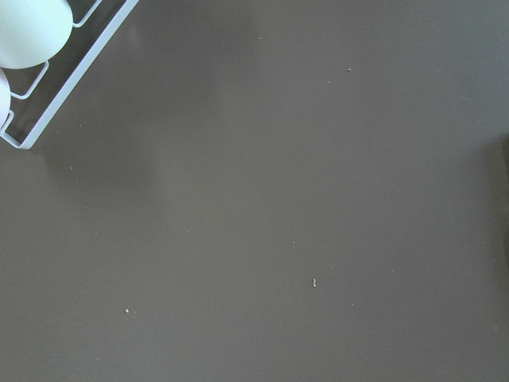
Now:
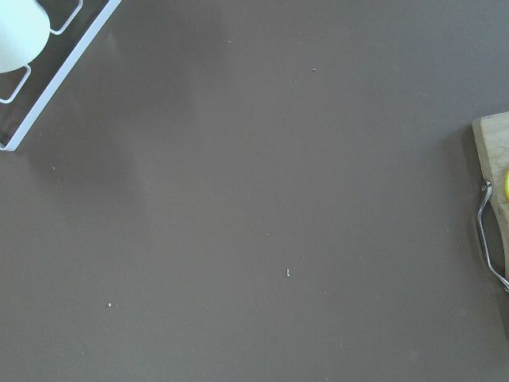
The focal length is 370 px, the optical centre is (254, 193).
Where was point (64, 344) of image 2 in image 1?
[79, 350]
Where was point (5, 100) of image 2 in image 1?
[22, 96]
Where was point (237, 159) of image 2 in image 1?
[263, 163]
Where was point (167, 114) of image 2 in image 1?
[191, 114]
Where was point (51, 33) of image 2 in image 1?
[73, 26]
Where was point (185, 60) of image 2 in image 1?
[211, 56]
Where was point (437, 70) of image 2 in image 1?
[478, 73]
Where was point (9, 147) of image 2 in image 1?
[24, 145]
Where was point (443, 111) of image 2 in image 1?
[483, 116]
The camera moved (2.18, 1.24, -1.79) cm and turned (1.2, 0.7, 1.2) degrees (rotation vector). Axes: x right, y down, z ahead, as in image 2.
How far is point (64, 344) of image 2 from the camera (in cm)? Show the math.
Same point in image 1: (79, 350)
Lens distortion: small
Corrected for the turn = (79, 350) rotated by (-1.2, -0.7, -1.2) degrees = (75, 364)
Shift in y = 364 - 344 = 20 px
Pixels from centre = 364 - 193 = 171 px
Depth = (focal length * move down - pixels from centre * move ahead) / shift = (370 * 1.24 - 171 * (-1.79)) / 20 = (458.8 - (-306.09)) / 20 = 764.89 / 20 = 38.2 cm
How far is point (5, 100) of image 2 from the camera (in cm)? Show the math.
Same point in image 1: (22, 96)
Lens distortion: small
Corrected for the turn = (22, 96) rotated by (-1.2, -0.7, -1.2) degrees = (15, 108)
Shift in x = 15 - 5 = 10 px
Pixels from centre = 15 - 254 = -239 px
Depth = (focal length * move right - pixels from centre * move ahead) / shift = (370 * 2.18 - (-239) * (-1.79)) / 10 = (806.6 - 427.81) / 10 = 378.79 / 10 = 37.9 cm
